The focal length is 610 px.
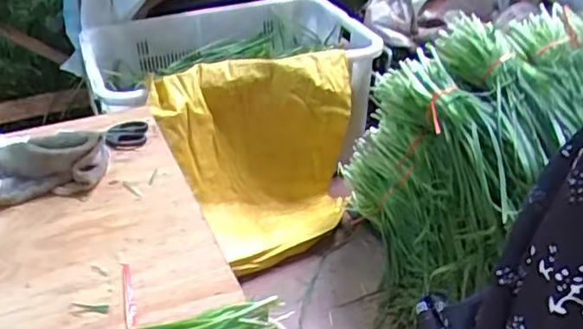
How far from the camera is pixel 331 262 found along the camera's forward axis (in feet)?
4.67

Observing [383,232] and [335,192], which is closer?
[383,232]

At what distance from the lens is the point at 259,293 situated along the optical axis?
1.30 m

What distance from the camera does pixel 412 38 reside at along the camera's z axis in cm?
184.6

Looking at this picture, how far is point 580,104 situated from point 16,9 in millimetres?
1896

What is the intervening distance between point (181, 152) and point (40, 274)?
0.74 meters

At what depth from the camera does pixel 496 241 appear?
3.288ft

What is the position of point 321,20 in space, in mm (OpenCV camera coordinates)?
(99, -478, 2032)

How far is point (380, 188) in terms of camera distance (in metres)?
1.40

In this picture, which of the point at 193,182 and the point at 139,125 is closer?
the point at 139,125

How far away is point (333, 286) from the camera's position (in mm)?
1354

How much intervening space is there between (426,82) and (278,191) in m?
0.51

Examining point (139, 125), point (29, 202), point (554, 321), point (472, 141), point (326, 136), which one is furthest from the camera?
point (326, 136)

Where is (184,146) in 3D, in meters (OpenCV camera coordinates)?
(-0.232, -0.039, 1.330)

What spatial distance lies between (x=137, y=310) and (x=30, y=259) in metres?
0.14

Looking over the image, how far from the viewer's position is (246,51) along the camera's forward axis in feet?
6.10

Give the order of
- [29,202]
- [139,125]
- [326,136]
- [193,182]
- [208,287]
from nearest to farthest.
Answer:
[208,287], [29,202], [139,125], [193,182], [326,136]

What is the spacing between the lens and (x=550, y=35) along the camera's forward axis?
1252mm

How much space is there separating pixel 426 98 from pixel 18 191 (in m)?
0.79

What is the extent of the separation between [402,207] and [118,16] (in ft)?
3.79

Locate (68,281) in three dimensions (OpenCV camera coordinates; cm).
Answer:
(-21.3, 11.2, 58.6)

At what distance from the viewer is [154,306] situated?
55.7cm
